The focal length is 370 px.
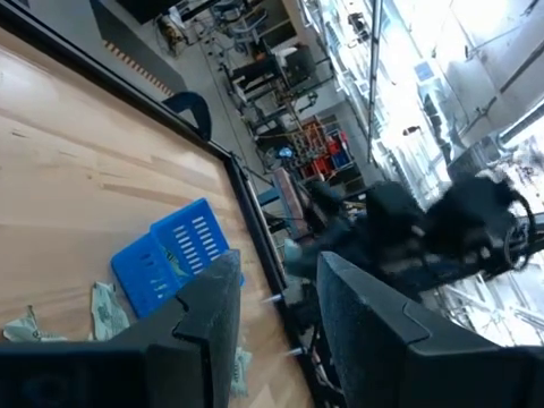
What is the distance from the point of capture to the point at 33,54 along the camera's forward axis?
1.076 feet

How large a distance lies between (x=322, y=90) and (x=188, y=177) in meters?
4.14

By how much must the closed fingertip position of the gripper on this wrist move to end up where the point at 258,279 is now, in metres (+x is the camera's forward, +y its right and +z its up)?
(0.584, -0.029, -0.122)

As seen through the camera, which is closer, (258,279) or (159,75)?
(258,279)

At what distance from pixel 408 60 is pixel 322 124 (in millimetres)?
1215

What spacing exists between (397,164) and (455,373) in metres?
4.56

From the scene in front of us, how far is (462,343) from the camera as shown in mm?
60

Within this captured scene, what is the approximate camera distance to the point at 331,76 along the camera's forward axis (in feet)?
14.59

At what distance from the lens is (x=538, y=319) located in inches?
146.66

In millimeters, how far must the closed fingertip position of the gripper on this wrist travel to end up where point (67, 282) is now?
215

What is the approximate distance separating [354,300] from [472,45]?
434.3 centimetres

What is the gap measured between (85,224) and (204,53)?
14.393ft

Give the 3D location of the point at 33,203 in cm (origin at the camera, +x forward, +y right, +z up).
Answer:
(25.7, -17.5, 0.0)

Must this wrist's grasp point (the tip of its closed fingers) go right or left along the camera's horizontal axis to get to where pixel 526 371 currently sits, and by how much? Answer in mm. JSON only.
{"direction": "right", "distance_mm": 23}

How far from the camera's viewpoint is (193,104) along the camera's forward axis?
0.67 meters

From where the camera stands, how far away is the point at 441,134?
4.26 m

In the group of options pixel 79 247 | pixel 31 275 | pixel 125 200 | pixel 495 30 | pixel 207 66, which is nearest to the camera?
pixel 31 275

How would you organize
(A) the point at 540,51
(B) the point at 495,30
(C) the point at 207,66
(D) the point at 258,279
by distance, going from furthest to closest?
(C) the point at 207,66, (B) the point at 495,30, (A) the point at 540,51, (D) the point at 258,279

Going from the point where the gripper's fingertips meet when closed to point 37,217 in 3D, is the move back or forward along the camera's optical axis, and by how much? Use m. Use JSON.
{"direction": "forward", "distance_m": 0.146}

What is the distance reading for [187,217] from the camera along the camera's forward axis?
41.2cm

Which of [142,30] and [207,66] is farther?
[207,66]

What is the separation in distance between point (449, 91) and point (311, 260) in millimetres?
4535

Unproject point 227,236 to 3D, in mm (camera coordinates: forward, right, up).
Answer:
(630, -78, -56)

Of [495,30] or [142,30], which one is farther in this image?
[495,30]

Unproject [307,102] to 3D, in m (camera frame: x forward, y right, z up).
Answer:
(4.364, 0.413, 1.193)

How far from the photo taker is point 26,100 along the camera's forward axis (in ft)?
0.96

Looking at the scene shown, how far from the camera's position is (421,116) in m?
4.32
